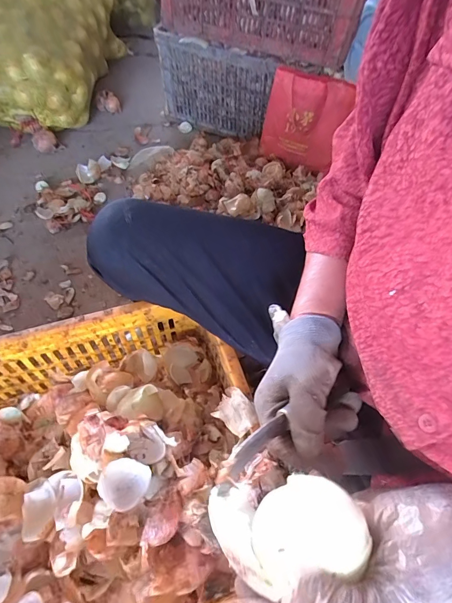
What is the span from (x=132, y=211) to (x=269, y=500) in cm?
30.4

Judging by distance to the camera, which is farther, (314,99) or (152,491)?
(314,99)

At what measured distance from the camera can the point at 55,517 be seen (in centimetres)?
39.4

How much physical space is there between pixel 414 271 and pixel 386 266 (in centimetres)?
2.1

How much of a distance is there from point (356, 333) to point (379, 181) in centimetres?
12.3

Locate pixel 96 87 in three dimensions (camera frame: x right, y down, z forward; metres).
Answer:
(-0.402, -0.667, 1.102)

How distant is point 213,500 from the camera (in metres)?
0.23

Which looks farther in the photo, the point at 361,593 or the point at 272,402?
the point at 272,402

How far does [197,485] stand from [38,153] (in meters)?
1.21

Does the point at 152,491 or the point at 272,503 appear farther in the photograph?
the point at 152,491

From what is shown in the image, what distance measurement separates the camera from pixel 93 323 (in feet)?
1.53

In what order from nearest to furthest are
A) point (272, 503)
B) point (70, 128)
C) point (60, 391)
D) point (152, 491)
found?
1. point (272, 503)
2. point (152, 491)
3. point (60, 391)
4. point (70, 128)

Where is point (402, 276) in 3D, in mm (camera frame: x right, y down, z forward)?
(117, -16, 234)

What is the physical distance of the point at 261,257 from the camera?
1.482 ft

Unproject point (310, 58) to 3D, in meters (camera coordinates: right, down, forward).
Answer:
(0.219, -0.632, 0.921)

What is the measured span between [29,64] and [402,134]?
3.186 feet

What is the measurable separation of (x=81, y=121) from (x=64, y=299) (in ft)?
2.29

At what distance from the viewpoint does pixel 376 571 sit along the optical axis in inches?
8.20

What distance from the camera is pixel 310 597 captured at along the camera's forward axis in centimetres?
19.5

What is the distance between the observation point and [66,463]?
42.9 cm

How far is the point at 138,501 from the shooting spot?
0.39 m

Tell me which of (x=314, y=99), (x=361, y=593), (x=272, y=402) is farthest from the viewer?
(x=314, y=99)

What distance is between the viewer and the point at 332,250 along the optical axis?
0.34 m
